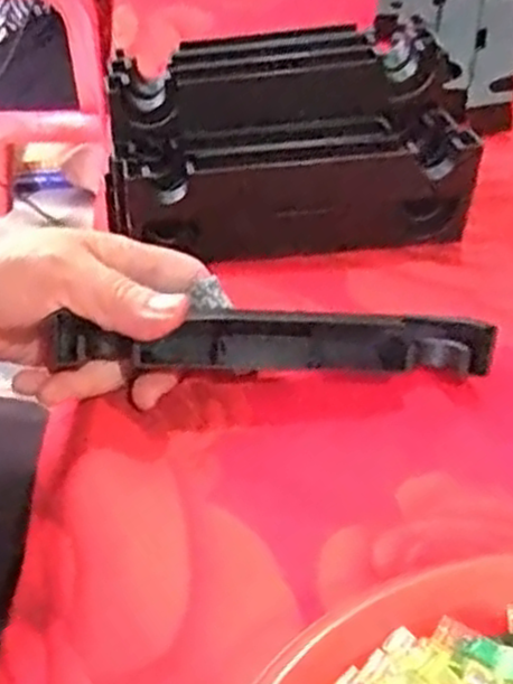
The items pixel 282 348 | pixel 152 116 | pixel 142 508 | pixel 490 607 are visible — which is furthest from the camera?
pixel 152 116

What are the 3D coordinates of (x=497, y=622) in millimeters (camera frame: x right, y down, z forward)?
(80, 95, 280)

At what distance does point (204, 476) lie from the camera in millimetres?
347

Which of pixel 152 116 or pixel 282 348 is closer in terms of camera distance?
pixel 282 348

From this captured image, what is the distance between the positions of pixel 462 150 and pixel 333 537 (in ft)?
0.857

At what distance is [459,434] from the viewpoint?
14.78 inches

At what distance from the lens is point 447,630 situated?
0.270 metres

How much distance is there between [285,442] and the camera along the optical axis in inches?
14.64

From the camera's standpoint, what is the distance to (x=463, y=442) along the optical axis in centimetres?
37.1

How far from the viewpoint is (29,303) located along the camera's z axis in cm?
34.9

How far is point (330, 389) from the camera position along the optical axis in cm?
39.7

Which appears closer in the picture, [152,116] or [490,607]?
[490,607]

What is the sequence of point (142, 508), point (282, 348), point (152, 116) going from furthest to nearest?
point (152, 116), point (282, 348), point (142, 508)

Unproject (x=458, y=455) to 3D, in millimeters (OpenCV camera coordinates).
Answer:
(85, 50, 366)

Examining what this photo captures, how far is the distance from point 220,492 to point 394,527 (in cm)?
7.1

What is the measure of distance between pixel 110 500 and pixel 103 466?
22 millimetres

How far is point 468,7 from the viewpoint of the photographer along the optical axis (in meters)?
0.718

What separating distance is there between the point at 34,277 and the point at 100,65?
2.508ft

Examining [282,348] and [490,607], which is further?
[282,348]

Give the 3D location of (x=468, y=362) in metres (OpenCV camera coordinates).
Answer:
(0.094, 0.012, 0.396)

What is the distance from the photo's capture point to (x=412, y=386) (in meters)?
0.403

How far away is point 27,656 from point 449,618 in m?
0.152

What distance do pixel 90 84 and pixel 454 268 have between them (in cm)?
70.1
